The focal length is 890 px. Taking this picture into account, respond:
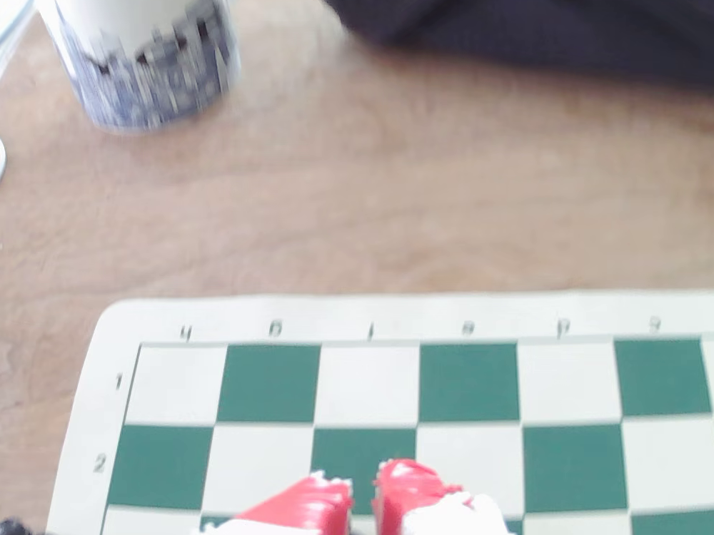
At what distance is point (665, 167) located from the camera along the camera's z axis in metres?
0.394

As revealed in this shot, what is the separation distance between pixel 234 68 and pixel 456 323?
0.217 meters

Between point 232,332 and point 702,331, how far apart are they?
19.0 centimetres

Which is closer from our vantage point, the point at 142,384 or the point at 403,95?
the point at 142,384

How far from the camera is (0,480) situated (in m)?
0.318

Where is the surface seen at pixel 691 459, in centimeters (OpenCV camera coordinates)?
(12.2, 6.7, 29.0)

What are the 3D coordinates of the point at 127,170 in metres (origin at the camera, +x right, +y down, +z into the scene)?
(-0.115, -0.050, 0.434)

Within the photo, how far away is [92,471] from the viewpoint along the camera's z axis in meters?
0.316

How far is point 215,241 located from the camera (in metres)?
0.394

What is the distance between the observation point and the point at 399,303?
0.352 metres

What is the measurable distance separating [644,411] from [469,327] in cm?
7.7

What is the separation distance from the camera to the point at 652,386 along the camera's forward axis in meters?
0.311

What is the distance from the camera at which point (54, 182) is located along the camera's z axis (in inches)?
17.16

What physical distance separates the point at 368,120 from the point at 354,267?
0.319 feet

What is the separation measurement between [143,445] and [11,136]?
0.238 metres

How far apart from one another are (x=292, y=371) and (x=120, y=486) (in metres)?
0.079

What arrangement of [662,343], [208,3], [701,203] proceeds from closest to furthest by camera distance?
[662,343] < [701,203] < [208,3]

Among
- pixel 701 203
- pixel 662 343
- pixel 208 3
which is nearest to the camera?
pixel 662 343

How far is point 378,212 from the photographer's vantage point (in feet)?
1.289

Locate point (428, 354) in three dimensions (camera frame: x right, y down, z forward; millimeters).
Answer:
(27, 33, 334)

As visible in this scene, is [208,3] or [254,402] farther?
[208,3]

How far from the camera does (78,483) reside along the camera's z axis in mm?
313

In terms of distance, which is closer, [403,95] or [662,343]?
[662,343]
